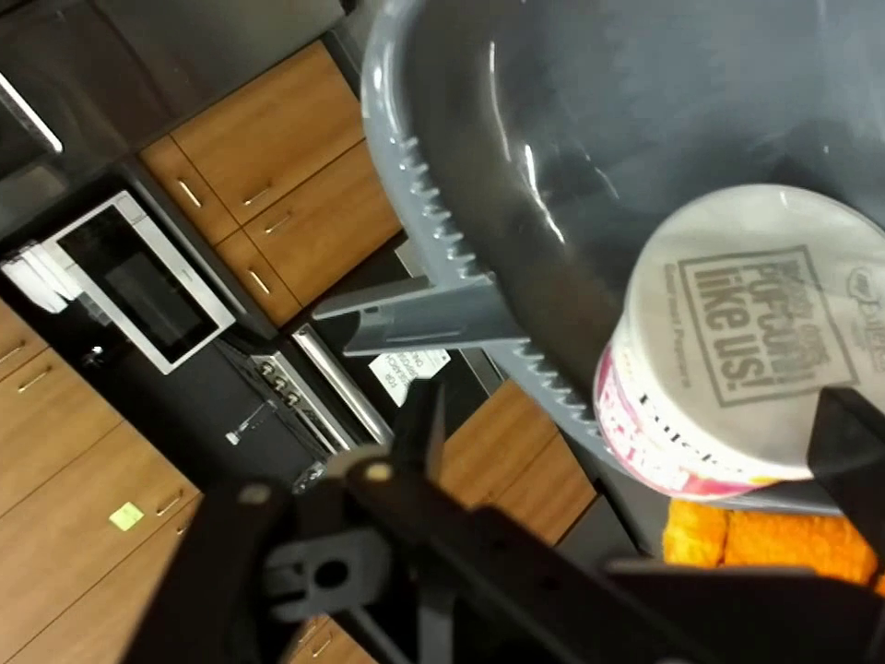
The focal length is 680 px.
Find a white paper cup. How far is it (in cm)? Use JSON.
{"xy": [790, 304], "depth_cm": 18.0}
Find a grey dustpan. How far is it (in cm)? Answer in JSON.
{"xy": [697, 102], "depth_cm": 21.8}
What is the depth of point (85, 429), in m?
1.976
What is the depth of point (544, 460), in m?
2.593
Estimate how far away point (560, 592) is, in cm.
8.3
